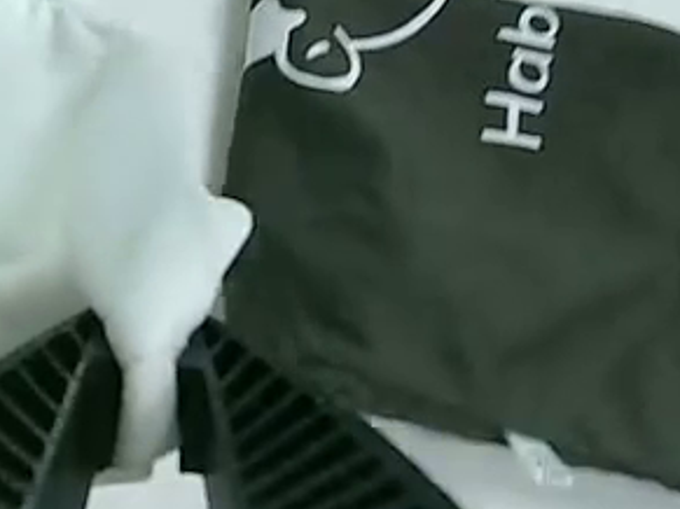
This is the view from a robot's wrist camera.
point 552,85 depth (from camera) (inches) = 13.4
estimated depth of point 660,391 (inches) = 12.4
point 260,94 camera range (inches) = 12.1
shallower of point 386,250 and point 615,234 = point 386,250
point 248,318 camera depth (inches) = 11.0
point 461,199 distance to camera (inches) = 12.3
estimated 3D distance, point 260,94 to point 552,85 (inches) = 3.8
